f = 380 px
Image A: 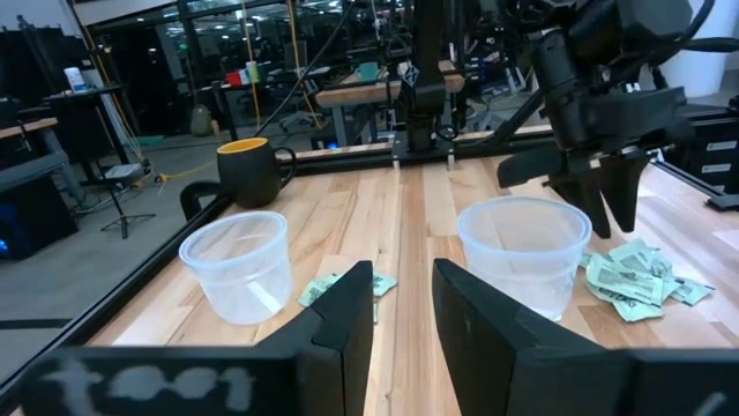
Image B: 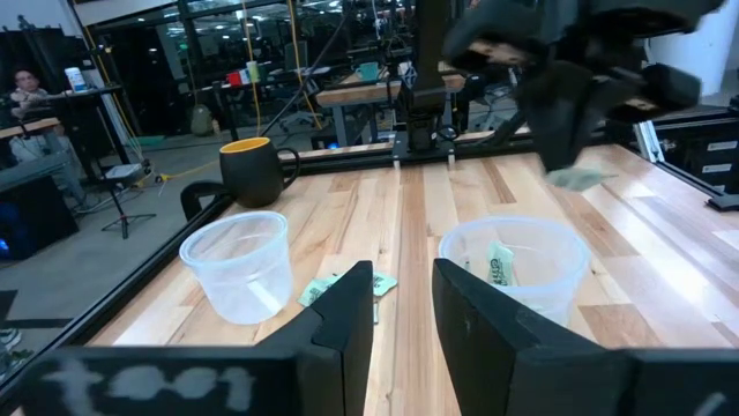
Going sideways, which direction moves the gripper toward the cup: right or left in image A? right
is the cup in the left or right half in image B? left
